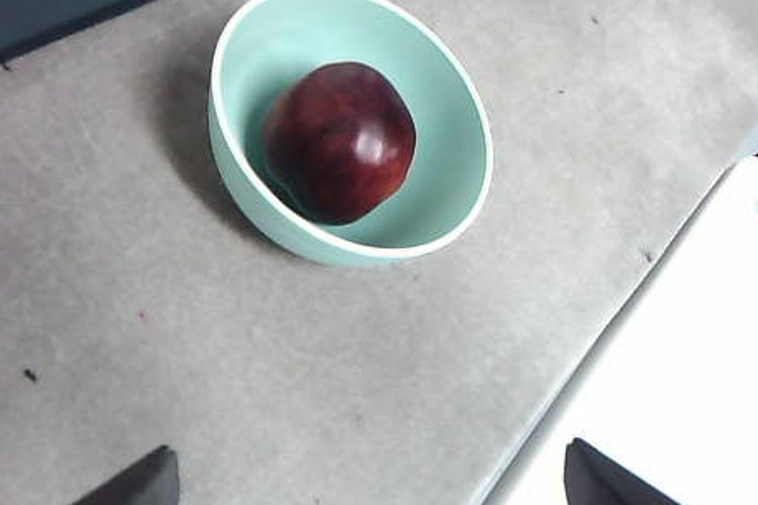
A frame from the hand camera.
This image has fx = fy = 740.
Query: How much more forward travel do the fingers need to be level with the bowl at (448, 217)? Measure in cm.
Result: About 19.2 centimetres.
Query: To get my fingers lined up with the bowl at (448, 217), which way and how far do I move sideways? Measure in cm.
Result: 2.9 centimetres to the right.
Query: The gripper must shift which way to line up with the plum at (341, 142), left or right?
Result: Left.
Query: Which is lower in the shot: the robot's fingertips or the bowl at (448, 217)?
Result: The robot's fingertips.
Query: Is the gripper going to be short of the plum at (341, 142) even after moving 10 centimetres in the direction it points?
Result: Yes.
